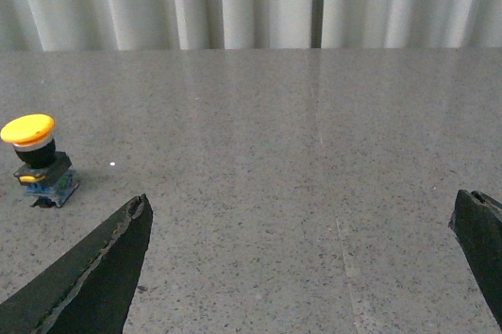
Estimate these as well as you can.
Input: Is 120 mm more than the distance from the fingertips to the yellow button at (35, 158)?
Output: No
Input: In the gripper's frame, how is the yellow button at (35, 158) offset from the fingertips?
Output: Left 194 mm, then down 112 mm, then forward 174 mm
